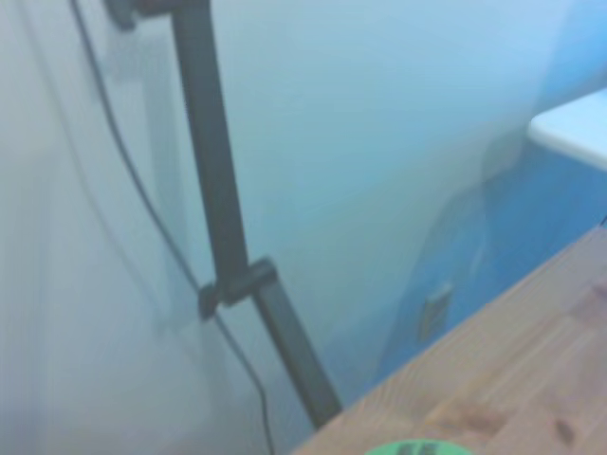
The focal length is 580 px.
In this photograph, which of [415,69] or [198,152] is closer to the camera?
[198,152]

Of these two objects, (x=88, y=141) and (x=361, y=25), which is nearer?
(x=88, y=141)

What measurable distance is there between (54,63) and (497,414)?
1.434 feet

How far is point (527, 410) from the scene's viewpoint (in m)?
0.45

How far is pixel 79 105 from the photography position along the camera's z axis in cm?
49.2

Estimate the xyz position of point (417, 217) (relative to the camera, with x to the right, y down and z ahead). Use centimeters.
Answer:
(18.9, -2.1, 95.0)

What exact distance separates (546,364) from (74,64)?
18.07 inches

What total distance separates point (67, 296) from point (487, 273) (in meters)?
0.93

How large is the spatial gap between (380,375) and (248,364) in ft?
1.31

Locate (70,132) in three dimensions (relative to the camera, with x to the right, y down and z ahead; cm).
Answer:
(-19.5, -8.3, 49.7)

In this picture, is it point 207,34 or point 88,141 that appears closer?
point 207,34

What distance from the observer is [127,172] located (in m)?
0.55

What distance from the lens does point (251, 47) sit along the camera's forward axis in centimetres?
57.7

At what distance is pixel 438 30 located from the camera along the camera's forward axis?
0.76 meters

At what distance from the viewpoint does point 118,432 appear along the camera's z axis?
0.69 meters

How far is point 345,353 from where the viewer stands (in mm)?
986

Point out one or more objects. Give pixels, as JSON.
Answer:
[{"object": "green cap", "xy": [414, 447]}]

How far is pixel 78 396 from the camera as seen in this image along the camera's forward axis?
24.55 inches
